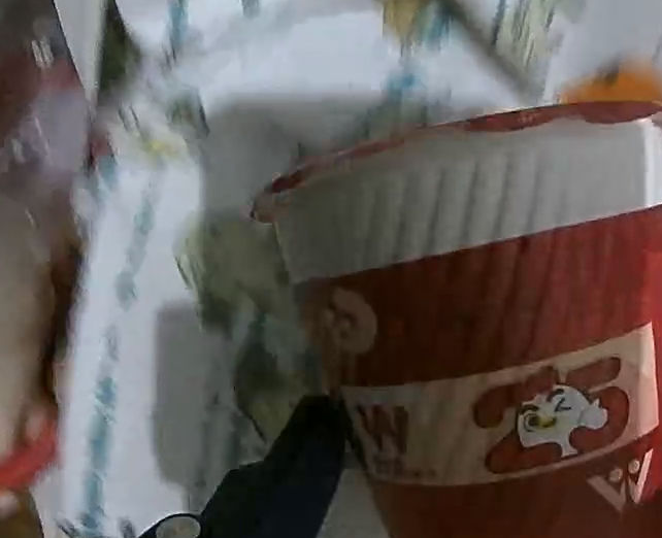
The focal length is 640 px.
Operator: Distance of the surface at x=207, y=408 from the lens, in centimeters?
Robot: 19 cm
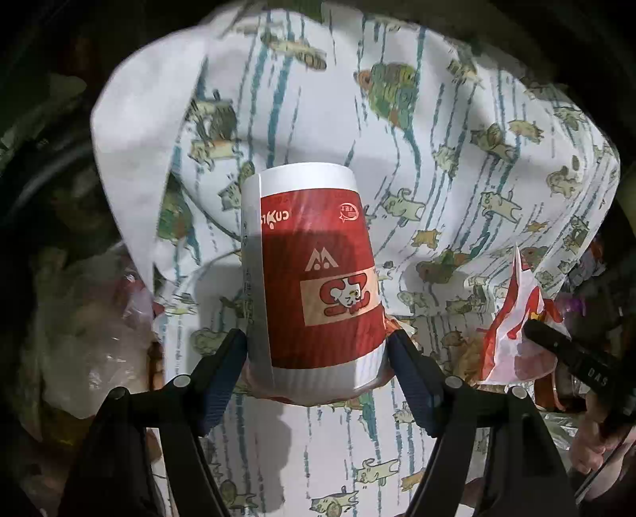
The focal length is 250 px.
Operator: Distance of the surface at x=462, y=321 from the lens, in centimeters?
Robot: 31 cm
